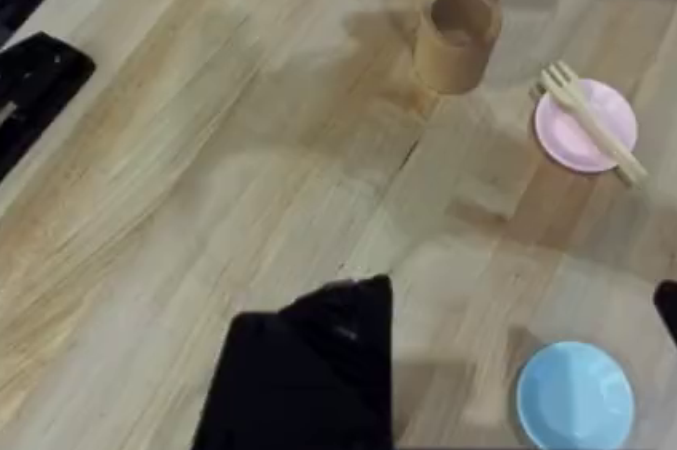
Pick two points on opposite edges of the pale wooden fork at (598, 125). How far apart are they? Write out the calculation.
True size ≈ 11.5 cm
Edge pixels: (547, 66), (645, 178)
Apparent size = √((645 − 547)² + (178 − 66)²) = 149 px
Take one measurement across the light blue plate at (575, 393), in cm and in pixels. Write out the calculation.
True size ≈ 7.9 cm
Edge pixels: (516, 396), (633, 396)
Apparent size = 633 − 516 = 117 px
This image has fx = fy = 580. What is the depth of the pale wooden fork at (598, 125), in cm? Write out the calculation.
Depth = focal length × true size / apparent size = 580 × 11.5 / 149 = 44.8 cm
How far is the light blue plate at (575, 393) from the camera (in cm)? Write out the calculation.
Depth = focal length × true size / apparent size = 580 × 7.9 / 117 = 39.2 cm
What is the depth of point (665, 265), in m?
0.430
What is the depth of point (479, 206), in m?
0.435
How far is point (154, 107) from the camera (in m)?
0.442
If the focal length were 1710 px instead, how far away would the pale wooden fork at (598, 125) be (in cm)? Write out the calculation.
Depth = focal length × true size / apparent size = 1710 × 11.5 / 149 = 132.0 cm
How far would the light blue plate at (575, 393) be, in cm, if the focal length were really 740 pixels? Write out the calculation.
Depth = focal length × true size / apparent size = 740 × 7.9 / 117 = 50.0 cm
